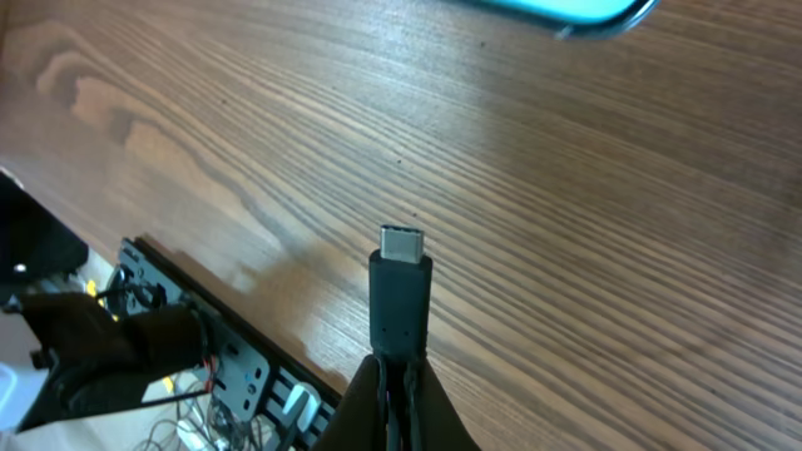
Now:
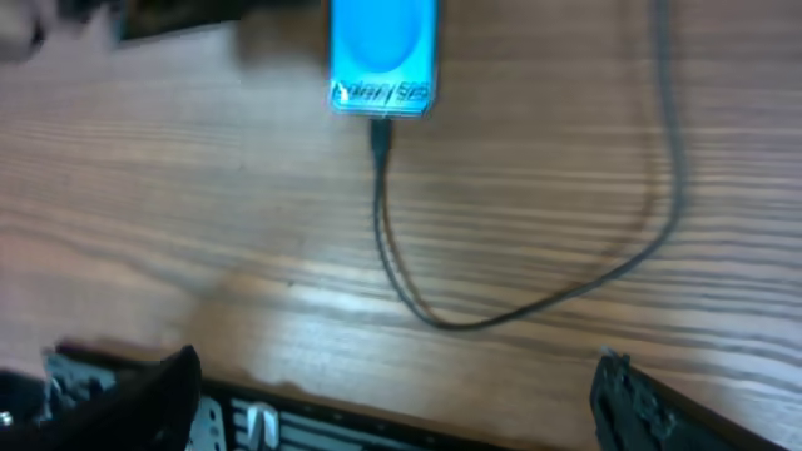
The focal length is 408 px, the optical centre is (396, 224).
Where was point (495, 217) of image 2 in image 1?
[637, 320]
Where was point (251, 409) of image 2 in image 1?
[298, 385]
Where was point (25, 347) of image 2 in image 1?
[107, 226]
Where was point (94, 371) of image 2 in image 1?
[164, 280]
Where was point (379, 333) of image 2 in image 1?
[456, 373]
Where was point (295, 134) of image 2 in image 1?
[467, 155]
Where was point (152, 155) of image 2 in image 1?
[314, 114]
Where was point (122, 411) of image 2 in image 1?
on the gripper
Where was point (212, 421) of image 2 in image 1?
[255, 379]
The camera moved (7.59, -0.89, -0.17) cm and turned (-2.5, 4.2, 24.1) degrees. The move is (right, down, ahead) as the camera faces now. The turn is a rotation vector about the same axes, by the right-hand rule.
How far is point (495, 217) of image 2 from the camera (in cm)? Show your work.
Same point in image 1: (637, 320)
Lens distortion: small
Without the rotation = (637, 320) rotated by (2.5, -4.2, -24.1) degrees = (612, 203)
Parallax in x = 612 - 495 = 117 px
Pixels from centre = 612 - 396 = 216 px
Depth = (focal length × move right - pixels from centre × move ahead) / parallax = (408 × 7.59 - 216 × (-0.17)) / 117 = (3096.72 - (-36.72)) / 117 = 3133.44 / 117 = 26.8 cm
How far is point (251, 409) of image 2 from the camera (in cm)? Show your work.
Same point in image 1: (298, 385)
Lens distortion: small
Without the rotation = (298, 385) rotated by (2.5, -4.2, -24.1) degrees = (340, 399)
Parallax in x = 340 - 251 = 89 px
Pixels from centre = 340 - 396 = -56 px
Depth = (focal length × move right - pixels from centre × move ahead) / parallax = (408 × 7.59 - (-56) × (-0.17)) / 89 = (3096.72 - 9.52) / 89 = 3087.2 / 89 = 34.7 cm
